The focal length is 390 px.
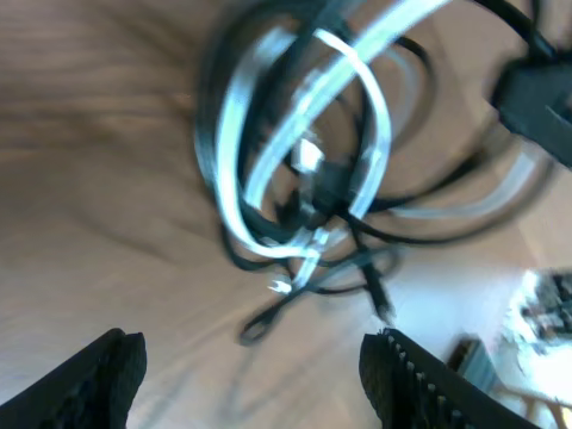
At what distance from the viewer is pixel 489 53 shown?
2.391 feet

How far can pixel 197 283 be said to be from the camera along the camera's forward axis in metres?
0.295

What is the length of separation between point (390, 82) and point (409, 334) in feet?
1.165

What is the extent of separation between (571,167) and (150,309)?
24.4cm

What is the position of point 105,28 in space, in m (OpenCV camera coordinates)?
(-0.141, -0.146, 0.290)

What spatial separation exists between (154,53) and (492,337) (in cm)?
61.5

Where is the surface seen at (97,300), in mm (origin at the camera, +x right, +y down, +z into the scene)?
(-123, 56, 242)

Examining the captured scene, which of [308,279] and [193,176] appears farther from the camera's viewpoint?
[308,279]

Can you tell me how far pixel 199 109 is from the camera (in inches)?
13.19

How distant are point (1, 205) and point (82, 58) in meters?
0.124

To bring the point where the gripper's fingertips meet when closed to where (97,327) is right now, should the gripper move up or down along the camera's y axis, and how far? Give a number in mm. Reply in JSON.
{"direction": "down", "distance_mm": 38}

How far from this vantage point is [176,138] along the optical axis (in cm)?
31.2

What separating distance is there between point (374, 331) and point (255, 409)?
17.4 cm

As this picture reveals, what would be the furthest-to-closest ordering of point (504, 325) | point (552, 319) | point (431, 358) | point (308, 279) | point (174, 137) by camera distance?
point (552, 319)
point (504, 325)
point (308, 279)
point (174, 137)
point (431, 358)

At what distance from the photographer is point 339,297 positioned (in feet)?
1.316

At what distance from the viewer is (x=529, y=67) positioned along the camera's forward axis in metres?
0.128

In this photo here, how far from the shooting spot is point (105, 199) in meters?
0.261

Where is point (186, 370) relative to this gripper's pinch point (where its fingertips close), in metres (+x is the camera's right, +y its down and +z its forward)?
(-0.063, 0.078, 0.178)

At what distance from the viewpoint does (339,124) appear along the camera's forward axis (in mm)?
470

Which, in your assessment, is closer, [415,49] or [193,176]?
[193,176]

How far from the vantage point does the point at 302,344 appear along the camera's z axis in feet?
1.157

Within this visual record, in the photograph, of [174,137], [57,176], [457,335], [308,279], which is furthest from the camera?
[457,335]

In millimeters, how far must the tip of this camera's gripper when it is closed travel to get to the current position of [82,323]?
187

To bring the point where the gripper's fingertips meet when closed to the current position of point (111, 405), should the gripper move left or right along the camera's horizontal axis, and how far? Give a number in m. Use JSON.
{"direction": "left", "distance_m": 0.030}

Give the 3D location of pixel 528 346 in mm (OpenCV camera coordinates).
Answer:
(1761, 962, 2945)

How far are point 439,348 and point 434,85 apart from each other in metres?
0.442

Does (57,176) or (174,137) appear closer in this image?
(57,176)
